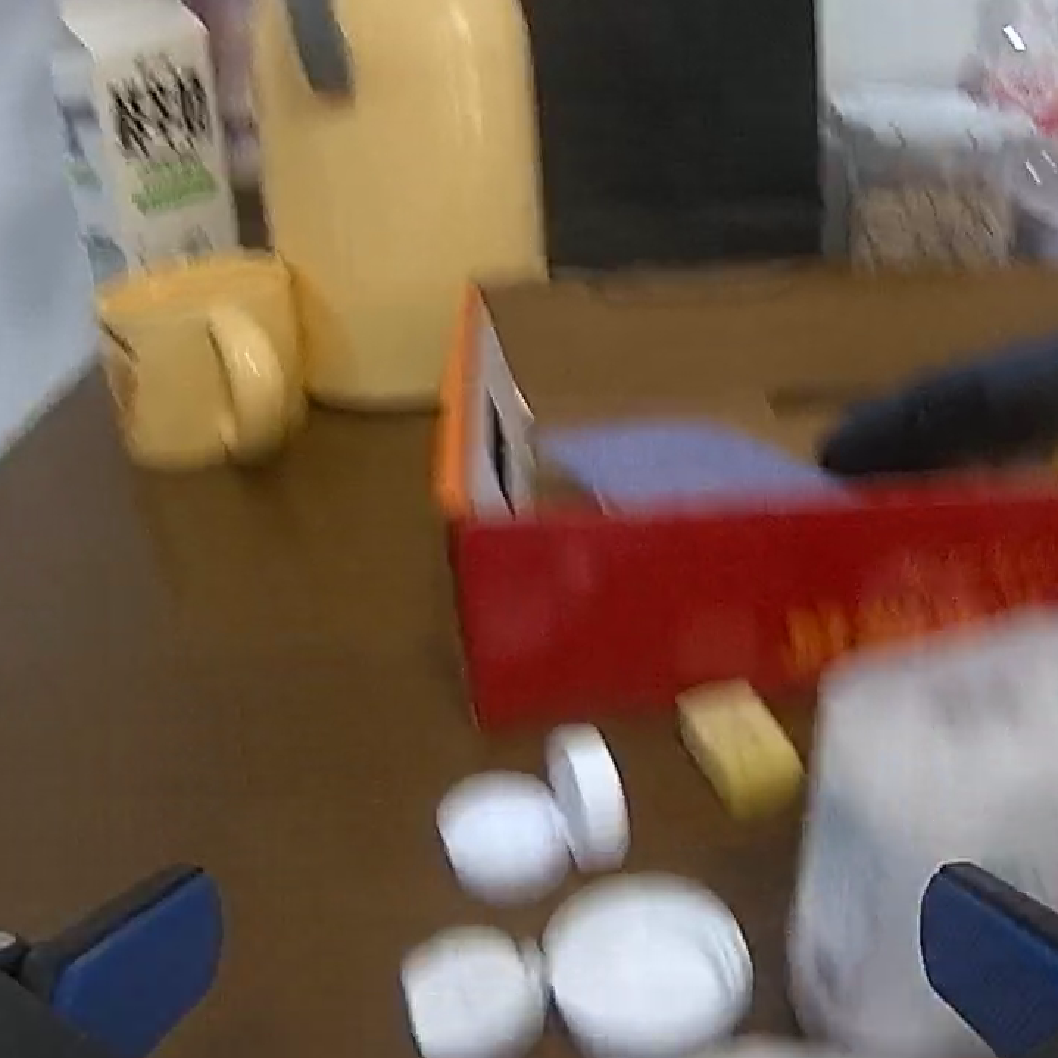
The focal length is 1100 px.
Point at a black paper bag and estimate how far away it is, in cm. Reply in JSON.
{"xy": [671, 19], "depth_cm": 56.9}
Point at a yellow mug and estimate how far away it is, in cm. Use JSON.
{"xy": [200, 380], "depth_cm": 46.7}
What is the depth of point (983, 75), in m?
0.65
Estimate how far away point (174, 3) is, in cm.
52.9
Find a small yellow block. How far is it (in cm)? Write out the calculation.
Position in the image: (742, 748)
Endpoints: (702, 773), (778, 722)
Span in the image = sqrt((778 - 702)**2 + (773 - 722)**2) = 92 px
Physical span ~ 2.5 cm
Distance from the camera = focal length * physical span / span in the image = 1100 * 2.5 / 92 = 29.9 cm
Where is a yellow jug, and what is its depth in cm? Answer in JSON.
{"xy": [399, 122], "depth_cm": 46.2}
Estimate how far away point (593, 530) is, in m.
0.27
